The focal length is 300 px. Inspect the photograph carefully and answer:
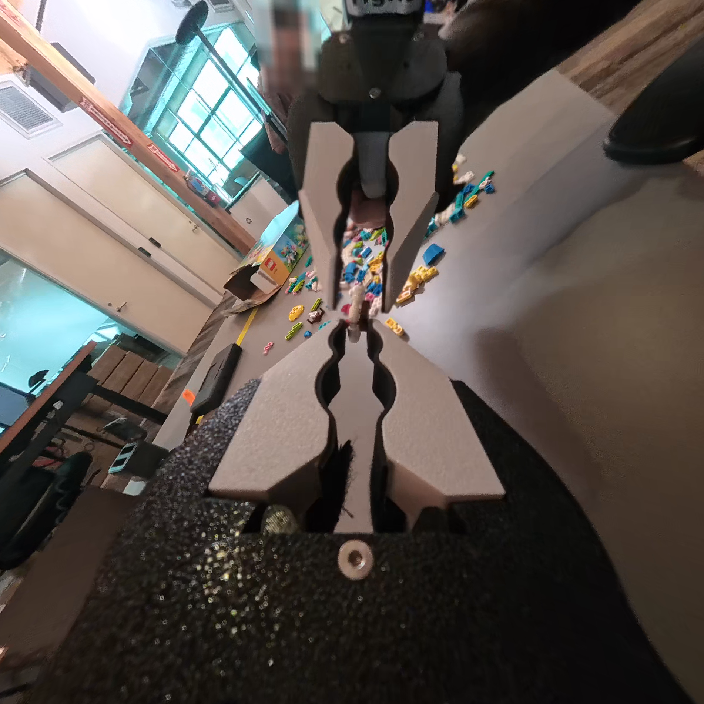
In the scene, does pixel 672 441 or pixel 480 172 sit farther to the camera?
pixel 480 172

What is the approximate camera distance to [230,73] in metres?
2.81

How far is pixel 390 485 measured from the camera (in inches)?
2.82

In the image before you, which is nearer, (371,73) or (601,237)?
(371,73)

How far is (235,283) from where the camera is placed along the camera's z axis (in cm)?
68.8

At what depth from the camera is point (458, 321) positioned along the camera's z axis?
243mm

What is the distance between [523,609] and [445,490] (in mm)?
22

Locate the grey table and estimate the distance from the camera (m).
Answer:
[574,304], 0.187 m

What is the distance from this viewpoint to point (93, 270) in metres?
3.51

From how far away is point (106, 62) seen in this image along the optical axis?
3.60 m

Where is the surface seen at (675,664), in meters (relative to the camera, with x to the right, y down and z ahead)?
(0.103, 0.100, 0.094)

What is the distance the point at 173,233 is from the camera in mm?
4463

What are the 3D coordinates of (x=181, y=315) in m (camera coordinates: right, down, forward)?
(-2.366, -0.507, 4.174)

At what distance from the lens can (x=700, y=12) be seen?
132.4 centimetres

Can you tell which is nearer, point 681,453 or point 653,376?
point 681,453

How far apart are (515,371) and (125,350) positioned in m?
4.55

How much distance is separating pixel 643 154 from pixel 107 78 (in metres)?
5.80

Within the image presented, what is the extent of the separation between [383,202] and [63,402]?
172.1 centimetres
